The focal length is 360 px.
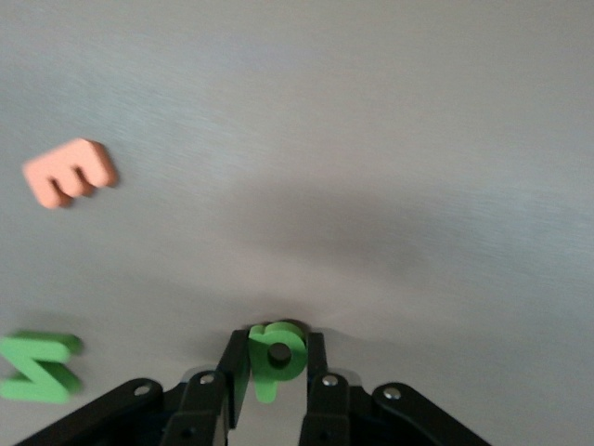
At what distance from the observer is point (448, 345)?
0.165 meters

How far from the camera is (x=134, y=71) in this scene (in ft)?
0.492

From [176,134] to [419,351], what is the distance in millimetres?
146

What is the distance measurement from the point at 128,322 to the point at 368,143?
13.5cm

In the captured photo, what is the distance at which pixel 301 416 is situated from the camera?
17.1cm

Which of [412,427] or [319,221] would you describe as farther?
[319,221]

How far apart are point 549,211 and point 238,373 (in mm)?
148

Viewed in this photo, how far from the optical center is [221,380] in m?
0.118

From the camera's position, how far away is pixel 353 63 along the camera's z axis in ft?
0.487

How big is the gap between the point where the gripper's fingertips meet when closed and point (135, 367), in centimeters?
6.7

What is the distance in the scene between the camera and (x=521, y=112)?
150 millimetres

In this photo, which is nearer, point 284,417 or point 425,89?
point 425,89

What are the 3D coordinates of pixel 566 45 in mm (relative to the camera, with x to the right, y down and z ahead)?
(109, -74, 146)

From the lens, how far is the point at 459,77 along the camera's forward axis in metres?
0.149

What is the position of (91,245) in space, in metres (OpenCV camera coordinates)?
(-0.094, 0.008, 0.161)

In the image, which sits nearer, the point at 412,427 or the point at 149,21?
the point at 412,427

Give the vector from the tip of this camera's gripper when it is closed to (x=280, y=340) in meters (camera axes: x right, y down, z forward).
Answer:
(0.002, -0.015, -0.014)

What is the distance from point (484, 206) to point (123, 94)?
0.531ft

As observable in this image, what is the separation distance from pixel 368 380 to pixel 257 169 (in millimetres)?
110

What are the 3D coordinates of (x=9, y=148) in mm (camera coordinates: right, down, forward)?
(-126, -34, 155)

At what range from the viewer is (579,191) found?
15.4cm

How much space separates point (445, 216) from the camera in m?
0.157

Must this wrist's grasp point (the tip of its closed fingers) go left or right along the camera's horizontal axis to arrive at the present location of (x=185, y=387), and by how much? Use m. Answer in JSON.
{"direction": "left", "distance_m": 0.029}

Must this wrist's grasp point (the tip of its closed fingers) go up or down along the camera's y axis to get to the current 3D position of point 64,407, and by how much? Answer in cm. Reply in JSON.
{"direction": "down", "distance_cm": 2.5}

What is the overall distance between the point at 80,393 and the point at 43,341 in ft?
0.105
